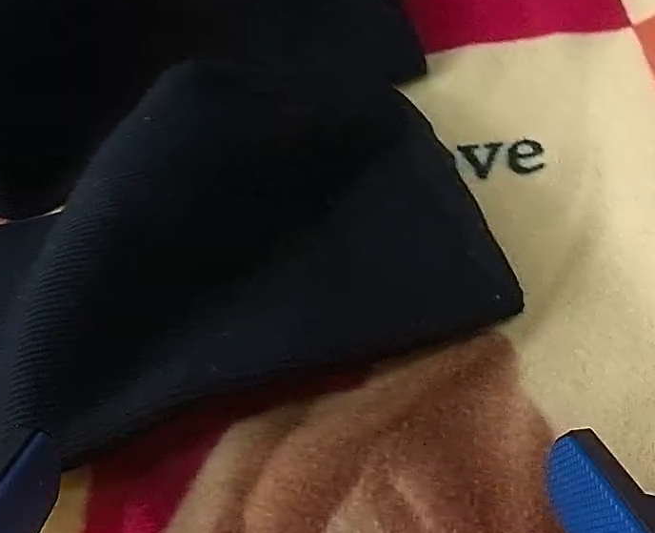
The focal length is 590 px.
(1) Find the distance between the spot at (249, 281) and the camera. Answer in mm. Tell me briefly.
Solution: The distance from the camera to the spot at (249, 281) is 149 mm.
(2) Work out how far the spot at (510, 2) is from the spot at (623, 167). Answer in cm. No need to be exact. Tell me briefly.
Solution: A string stretched from the spot at (510, 2) to the spot at (623, 167) would measure 9 cm.
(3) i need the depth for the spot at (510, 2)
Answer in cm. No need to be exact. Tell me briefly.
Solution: From where the picture was taken, the spot at (510, 2) is about 21 cm away.
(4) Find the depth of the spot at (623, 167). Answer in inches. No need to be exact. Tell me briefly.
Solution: The depth of the spot at (623, 167) is 7 in.
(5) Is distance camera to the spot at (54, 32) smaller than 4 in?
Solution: no
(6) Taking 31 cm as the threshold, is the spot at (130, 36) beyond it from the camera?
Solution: no
